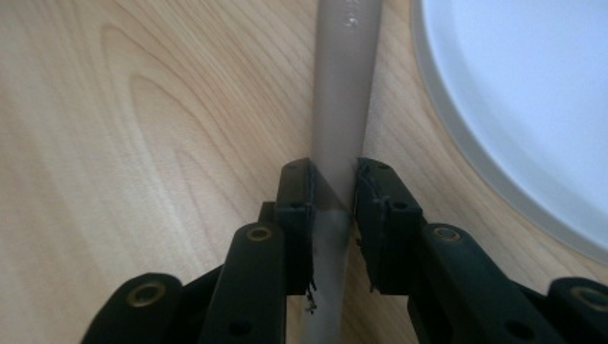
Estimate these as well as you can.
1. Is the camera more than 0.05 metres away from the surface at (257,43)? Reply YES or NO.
YES
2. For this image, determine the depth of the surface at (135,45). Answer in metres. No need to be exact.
0.13 metres
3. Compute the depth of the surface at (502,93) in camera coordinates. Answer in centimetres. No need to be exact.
12 centimetres
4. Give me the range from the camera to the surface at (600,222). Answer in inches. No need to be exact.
4 inches
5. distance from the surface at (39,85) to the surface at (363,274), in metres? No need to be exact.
0.15 metres
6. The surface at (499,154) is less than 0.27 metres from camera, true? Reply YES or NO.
YES
